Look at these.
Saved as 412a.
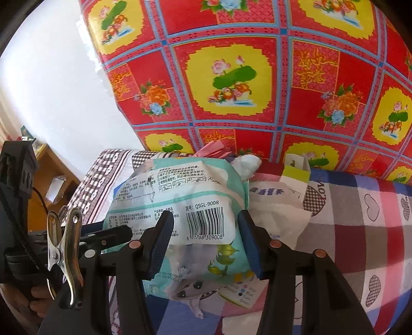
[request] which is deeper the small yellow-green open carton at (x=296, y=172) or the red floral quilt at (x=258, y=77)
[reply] small yellow-green open carton
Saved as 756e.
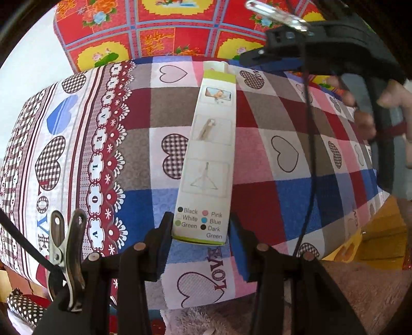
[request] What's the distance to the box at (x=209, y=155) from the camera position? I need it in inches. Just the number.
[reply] 4.9
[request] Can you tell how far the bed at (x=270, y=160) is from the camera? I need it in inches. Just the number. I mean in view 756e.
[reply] 7.7
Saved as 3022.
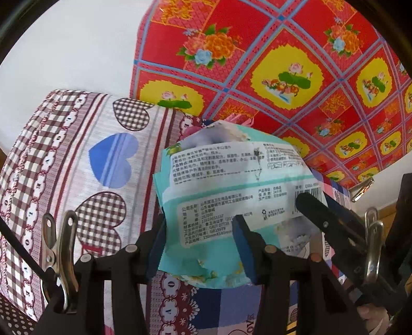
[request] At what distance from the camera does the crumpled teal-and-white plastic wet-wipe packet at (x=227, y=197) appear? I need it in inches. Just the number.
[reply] 5.2
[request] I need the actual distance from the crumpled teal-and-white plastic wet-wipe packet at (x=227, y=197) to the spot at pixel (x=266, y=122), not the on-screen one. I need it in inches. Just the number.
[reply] 8.7
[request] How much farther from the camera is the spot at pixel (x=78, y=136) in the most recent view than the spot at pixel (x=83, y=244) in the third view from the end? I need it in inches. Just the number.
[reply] 3.7
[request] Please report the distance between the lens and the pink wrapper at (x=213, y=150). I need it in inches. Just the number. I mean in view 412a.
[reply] 9.6
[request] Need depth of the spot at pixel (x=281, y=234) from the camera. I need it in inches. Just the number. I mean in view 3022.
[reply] 5.3
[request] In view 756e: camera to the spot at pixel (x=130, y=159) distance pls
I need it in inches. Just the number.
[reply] 6.7
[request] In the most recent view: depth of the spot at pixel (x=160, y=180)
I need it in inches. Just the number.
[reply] 5.1
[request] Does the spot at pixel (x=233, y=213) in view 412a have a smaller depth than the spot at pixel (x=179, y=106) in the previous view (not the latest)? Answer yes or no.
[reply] Yes
